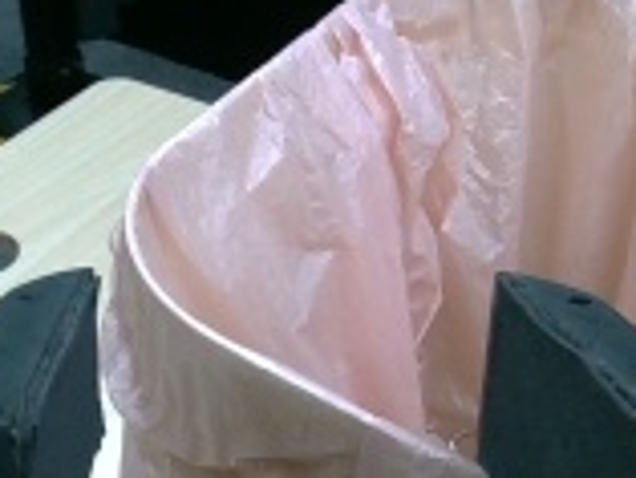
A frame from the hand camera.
Straight-line distance, pixel (557, 131) to pixel (220, 192)?
1: 9.1 in
2: 4.5 in
2: 4.5 in

Depth to pixel (370, 330), please.
1: 3.6 in
2: 7.5 in
2: 7.5 in

how far away is pixel (318, 103) from the camera in this shot
1: 1.0 in
2: 3.8 in
3: 7.2 in
4: 2.0 in
3: 7.2 in

depth of pixel (200, 269)
1: 12.9 in
2: 57.5 in
3: 6.1 in
4: 27.3 in
3: 6.1 in

For this image, is the camera closer to pixel (220, 192) or not, when compared with pixel (557, 131)?
1: Yes
2: No
1: Yes

